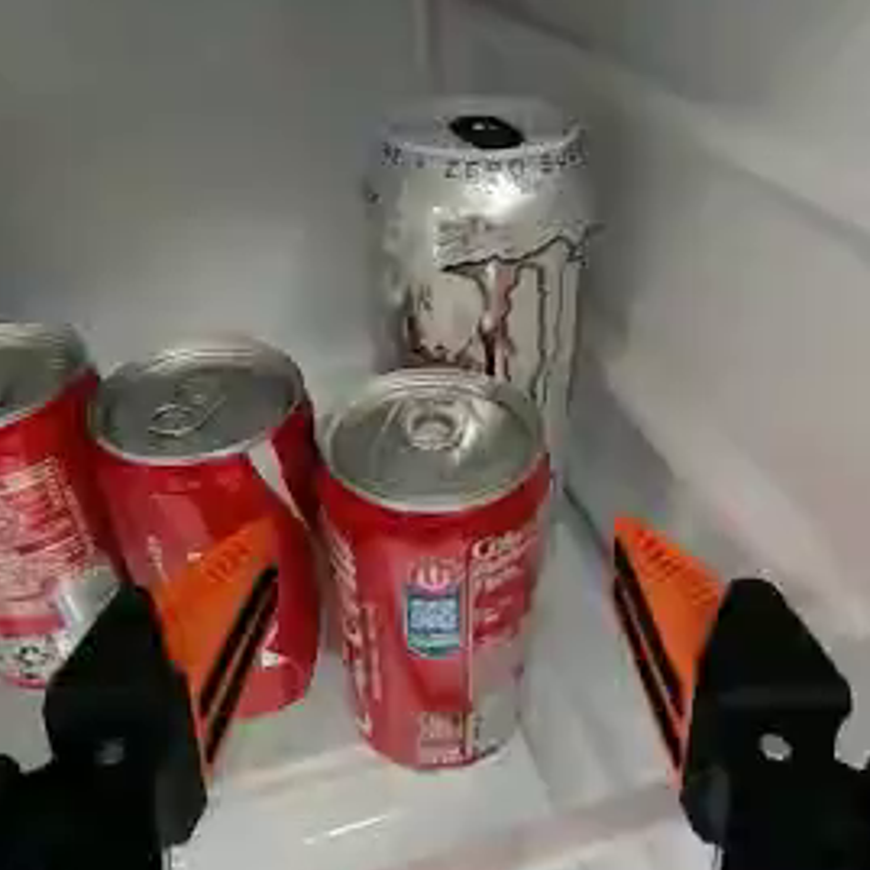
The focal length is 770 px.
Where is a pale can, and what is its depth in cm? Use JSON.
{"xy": [480, 263], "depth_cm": 20.1}
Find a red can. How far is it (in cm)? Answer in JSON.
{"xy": [435, 587], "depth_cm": 17.5}
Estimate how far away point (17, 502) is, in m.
0.20
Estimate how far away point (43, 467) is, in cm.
20.1
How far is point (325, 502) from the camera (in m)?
0.18
